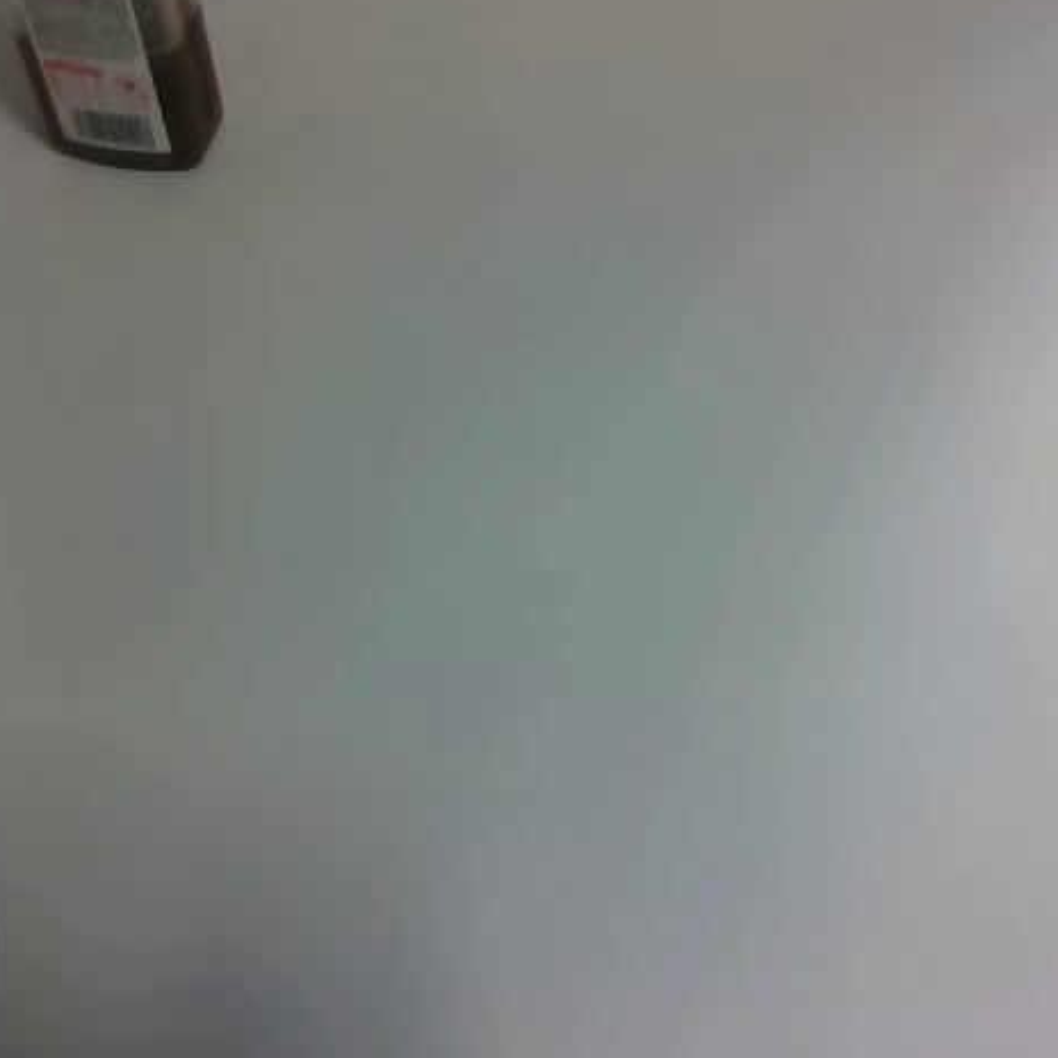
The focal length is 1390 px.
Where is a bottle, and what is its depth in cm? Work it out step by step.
Position in the image: (110, 37)
Opposite edges: (28, 69), (213, 69)
Span in pixels = 213 - 28 = 185 px
Real span ≈ 6.1 cm
Depth = focal length * real span / span in pixels = 1390 * 6.1 / 185 = 45.8 cm
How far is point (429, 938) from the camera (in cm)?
33.2
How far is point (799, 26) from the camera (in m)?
0.574
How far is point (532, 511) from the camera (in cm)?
41.4
